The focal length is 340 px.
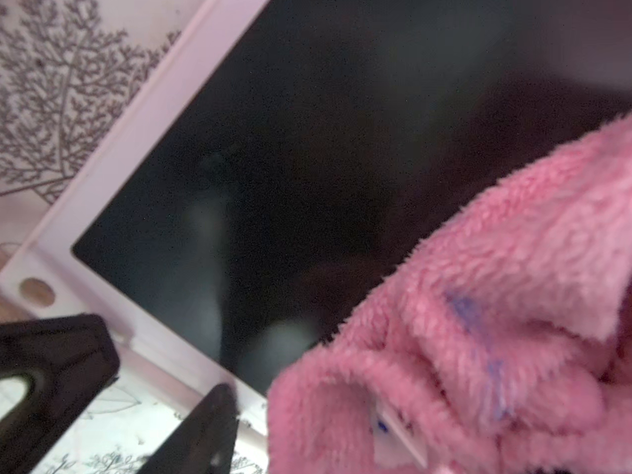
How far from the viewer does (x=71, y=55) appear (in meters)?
0.08

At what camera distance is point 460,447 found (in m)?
0.07

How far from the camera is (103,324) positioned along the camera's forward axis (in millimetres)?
99

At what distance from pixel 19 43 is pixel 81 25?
0.046 feet

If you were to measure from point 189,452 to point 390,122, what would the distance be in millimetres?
81

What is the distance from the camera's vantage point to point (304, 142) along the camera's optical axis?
8.3cm

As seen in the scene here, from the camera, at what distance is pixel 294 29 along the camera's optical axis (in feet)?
0.24

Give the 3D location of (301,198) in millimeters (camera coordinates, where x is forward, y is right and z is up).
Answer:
(88, -3, 10)

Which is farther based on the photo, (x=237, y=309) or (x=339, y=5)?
(x=237, y=309)

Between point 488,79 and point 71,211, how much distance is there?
107mm

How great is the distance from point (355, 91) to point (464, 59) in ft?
0.09

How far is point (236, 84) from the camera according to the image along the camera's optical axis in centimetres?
8.0

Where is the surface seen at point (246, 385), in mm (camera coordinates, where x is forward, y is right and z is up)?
(108, -20, -42)

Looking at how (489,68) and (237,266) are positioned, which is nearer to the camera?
(489,68)

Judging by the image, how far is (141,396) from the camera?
109 mm

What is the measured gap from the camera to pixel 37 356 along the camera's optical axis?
88mm

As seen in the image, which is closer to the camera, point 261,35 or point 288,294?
point 261,35

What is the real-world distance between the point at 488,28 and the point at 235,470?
14.0 cm

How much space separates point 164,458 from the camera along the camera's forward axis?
74 millimetres

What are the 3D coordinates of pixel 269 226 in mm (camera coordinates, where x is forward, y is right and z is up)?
(91, -12, 3)
